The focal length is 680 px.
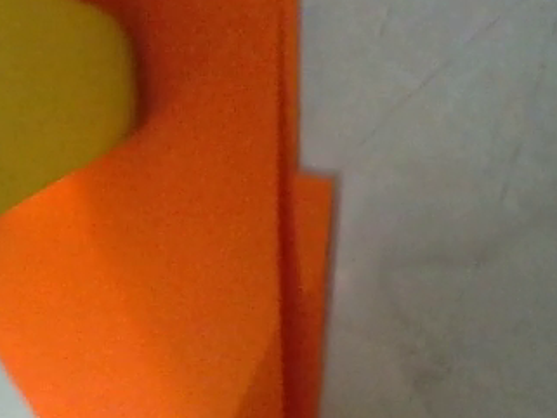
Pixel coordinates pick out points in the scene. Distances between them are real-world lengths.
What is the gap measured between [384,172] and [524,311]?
2.0 centimetres

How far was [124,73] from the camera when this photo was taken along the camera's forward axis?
86mm

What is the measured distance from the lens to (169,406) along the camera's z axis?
104mm

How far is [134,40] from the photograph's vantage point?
0.088 m

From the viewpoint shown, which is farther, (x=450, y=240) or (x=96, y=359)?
(x=96, y=359)

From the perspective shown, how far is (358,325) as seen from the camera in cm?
8.4

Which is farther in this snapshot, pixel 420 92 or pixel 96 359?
pixel 96 359

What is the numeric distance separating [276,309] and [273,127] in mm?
23

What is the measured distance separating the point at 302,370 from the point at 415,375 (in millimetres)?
15

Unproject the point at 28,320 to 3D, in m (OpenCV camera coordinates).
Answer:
(-0.045, 0.020, 0.117)

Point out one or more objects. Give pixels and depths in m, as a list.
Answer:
- paper [139, 299]: 0.100 m

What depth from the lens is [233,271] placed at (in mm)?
90

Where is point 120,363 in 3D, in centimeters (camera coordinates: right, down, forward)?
(-2.6, 2.5, 10.7)

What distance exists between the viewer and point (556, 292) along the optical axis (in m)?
0.071

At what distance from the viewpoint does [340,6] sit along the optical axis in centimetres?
7.5

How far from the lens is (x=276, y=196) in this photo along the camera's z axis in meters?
0.084
